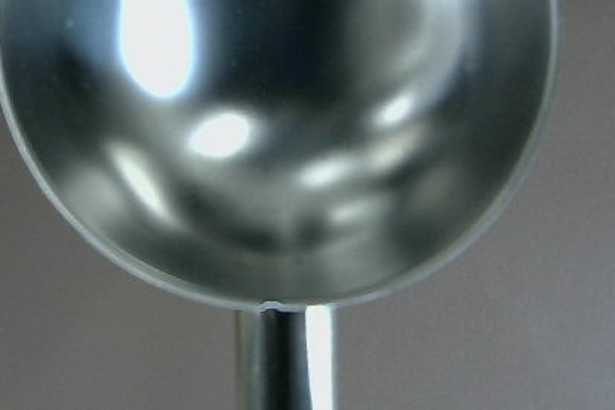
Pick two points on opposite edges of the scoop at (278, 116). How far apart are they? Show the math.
Actual size ≈ 11.9 cm
Endpoints: (8, 116), (542, 116)
Size in the image = 542 − 8 = 534 px
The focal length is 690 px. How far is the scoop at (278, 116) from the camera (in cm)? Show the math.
Depth = focal length × actual size / size in the image = 690 × 11.9 / 534 = 15.4 cm
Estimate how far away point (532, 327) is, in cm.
33.6
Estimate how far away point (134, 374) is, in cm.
33.8
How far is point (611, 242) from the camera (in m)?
0.335
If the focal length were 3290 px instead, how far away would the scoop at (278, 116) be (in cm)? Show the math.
Depth = focal length × actual size / size in the image = 3290 × 11.9 / 534 = 73.3 cm
